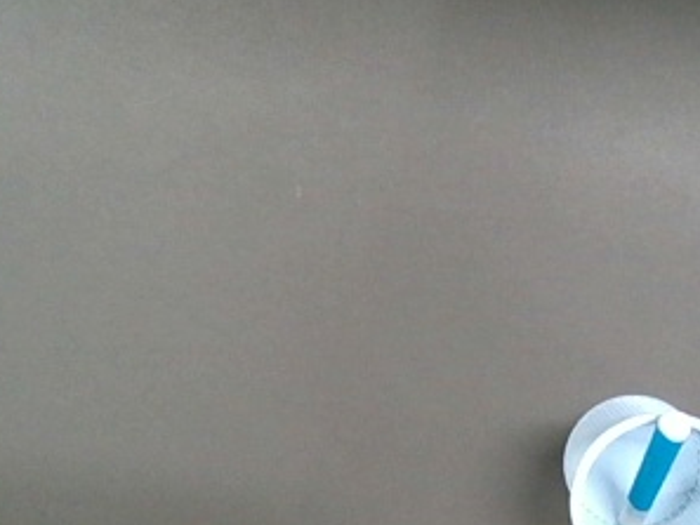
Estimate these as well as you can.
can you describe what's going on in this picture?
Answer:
it's a view of a mostly empty, plain grey surface. in the bottom right corner there's a white, rounded container-like object, partly cut off, with a blue and white stick-like thing in or across it.
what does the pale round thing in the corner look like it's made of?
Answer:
probably plastic
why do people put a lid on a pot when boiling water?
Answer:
it traps the heat so the water boils faster.
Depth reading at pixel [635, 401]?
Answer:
approx. 51.2 centimeters
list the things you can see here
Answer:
grey surface, white round container, blue and white stick-like object
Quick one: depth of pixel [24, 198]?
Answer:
approx. 57.0 centimeters
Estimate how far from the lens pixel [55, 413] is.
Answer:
approx. 56.7 centimeters
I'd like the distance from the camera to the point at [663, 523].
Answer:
approx. 50.4 centimeters
